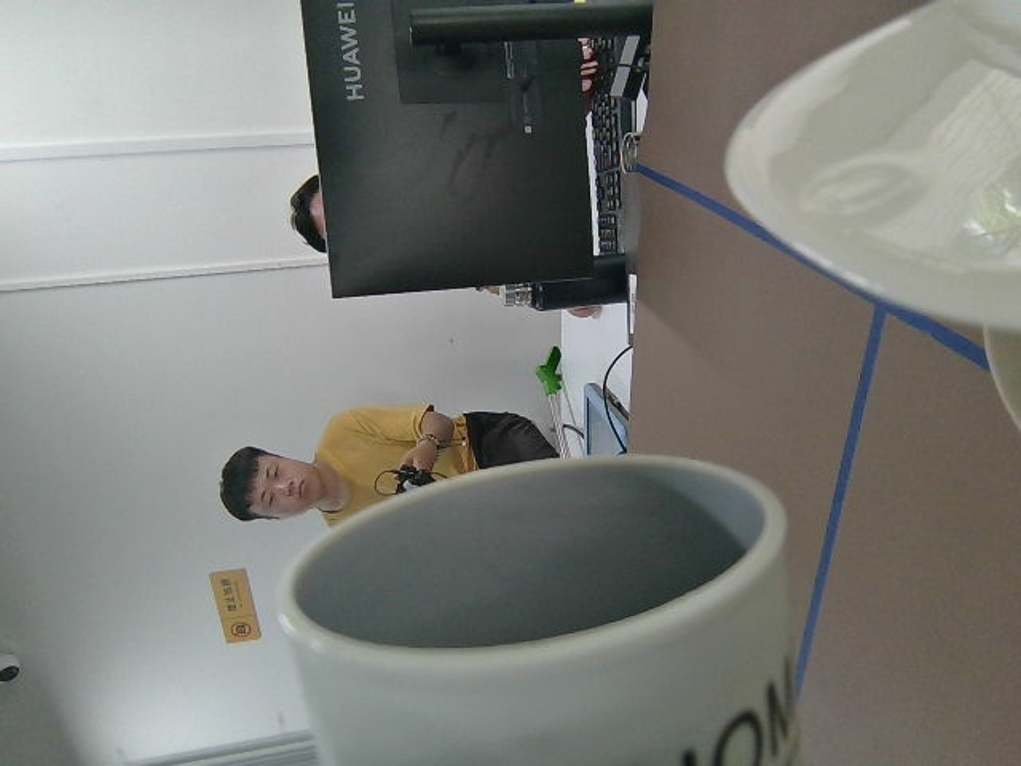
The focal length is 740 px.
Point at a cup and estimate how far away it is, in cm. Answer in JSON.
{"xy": [565, 613], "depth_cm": 16.0}
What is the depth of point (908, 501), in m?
0.447
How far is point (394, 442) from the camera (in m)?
2.244
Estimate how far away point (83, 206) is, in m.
2.456
